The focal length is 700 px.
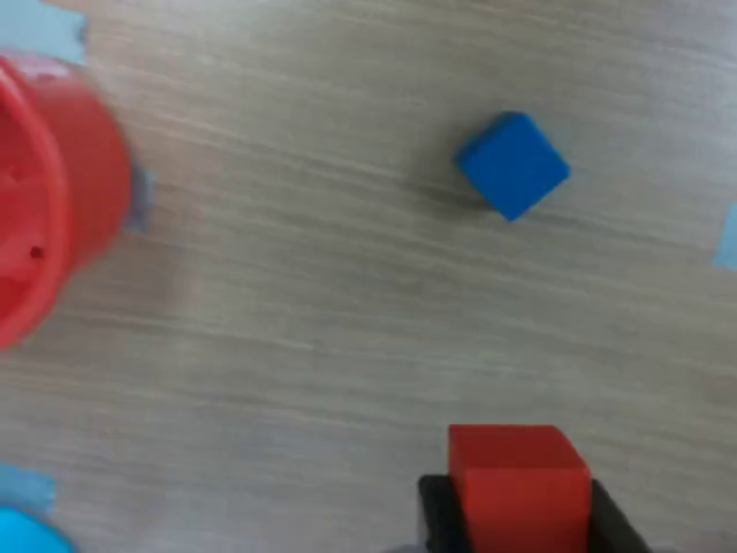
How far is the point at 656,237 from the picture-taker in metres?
0.26

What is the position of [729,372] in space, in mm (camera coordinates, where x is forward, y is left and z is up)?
(270, -138, -36)

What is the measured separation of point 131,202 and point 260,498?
0.420 feet

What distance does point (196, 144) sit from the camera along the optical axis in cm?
24.9

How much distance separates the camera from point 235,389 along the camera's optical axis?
0.28 meters

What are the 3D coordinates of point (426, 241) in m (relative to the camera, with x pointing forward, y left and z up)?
(0.258, -0.022, 0.014)

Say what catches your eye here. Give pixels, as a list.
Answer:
- red cup [46,196]

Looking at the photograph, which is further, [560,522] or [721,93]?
[721,93]

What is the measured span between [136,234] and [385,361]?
0.341 ft

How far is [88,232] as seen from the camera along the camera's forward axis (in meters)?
0.20

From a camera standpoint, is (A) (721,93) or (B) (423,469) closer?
(A) (721,93)

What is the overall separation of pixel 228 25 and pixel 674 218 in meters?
0.17

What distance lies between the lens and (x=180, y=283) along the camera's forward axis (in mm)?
263

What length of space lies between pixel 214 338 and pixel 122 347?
0.04m

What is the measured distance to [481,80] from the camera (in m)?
0.24

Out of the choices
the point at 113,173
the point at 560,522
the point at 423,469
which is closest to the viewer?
the point at 560,522

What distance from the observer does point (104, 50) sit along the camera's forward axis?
0.791 feet

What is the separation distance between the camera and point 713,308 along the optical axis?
10.37 inches
